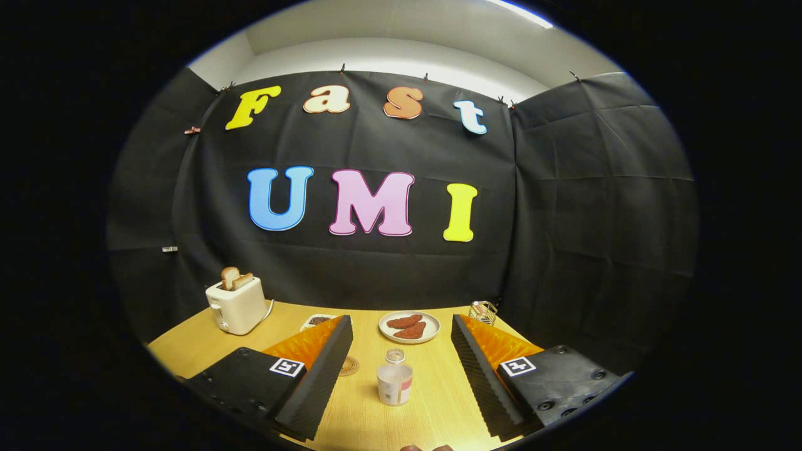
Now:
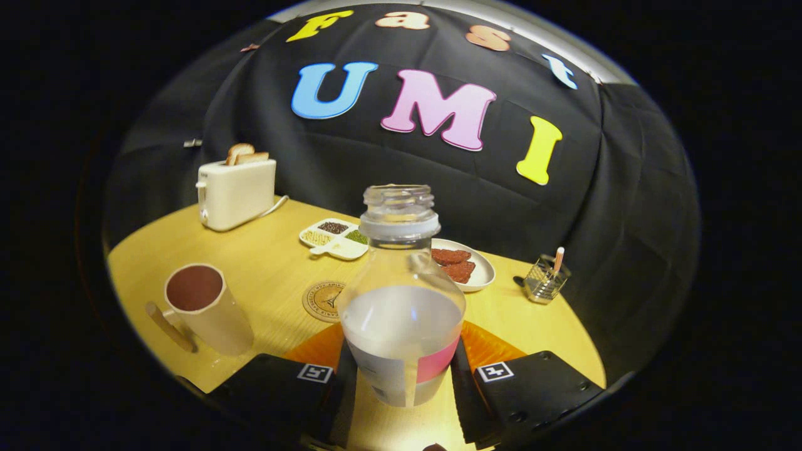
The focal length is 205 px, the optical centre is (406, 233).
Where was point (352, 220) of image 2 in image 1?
[330, 312]
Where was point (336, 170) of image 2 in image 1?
[304, 271]
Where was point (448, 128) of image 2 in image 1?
[382, 222]
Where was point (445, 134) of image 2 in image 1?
[380, 228]
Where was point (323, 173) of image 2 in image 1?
[295, 275]
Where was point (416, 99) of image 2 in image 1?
[352, 201]
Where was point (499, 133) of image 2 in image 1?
[422, 213]
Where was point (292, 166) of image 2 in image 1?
[269, 274]
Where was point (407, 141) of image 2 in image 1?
[353, 240]
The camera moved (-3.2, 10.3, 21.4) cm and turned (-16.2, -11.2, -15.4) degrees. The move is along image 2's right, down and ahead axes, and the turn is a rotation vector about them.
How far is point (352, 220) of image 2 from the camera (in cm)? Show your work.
Match in image 1: (330, 312)
Lens distortion: too large to triangulate
Estimated depth ≈ 58.5 cm
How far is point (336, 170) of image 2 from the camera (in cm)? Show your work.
Match in image 1: (304, 271)
Lens distortion: too large to triangulate
Estimated depth ≈ 64.4 cm
